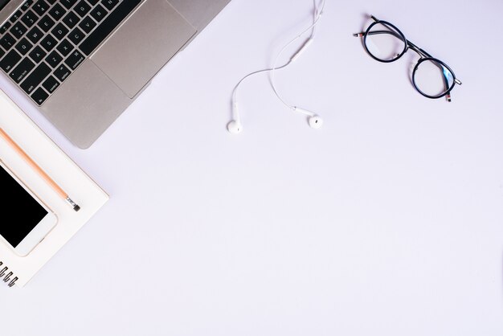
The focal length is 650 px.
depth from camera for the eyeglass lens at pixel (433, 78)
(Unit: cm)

80.7

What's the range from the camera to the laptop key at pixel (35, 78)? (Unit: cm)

75.8

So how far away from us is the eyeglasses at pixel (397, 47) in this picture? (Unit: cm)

80.8

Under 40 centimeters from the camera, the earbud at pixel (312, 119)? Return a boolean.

false

